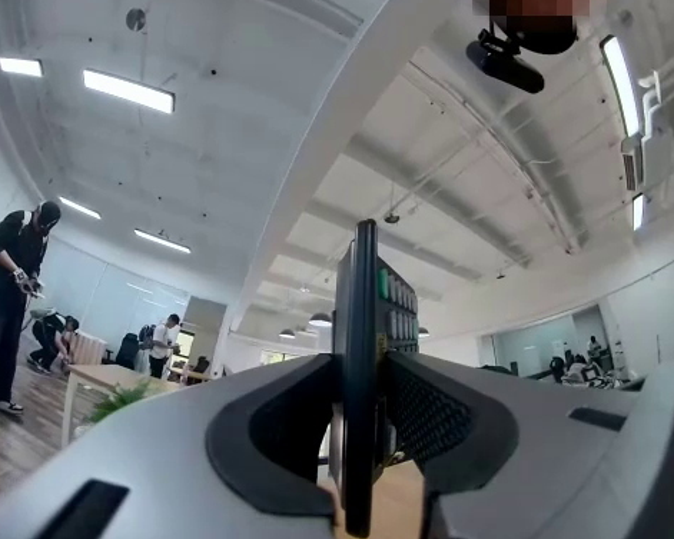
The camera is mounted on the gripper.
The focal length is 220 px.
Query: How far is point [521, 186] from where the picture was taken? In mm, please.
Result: 2336 mm
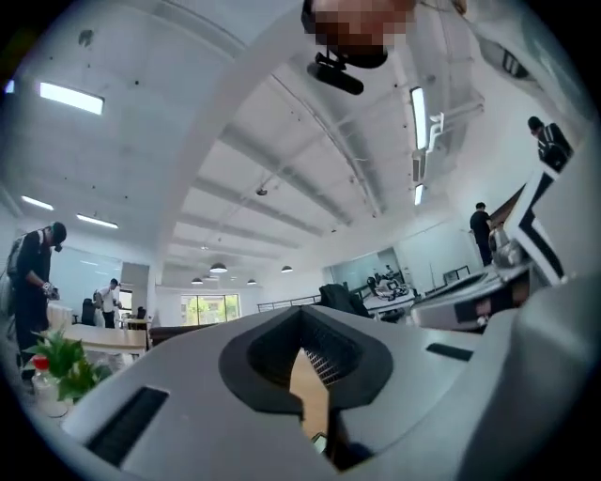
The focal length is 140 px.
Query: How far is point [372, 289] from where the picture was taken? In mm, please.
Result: 2603 mm
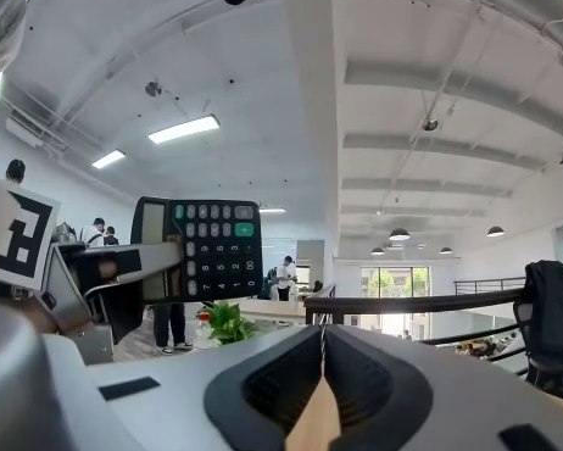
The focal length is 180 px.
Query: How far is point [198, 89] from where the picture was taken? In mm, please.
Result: 2563 mm
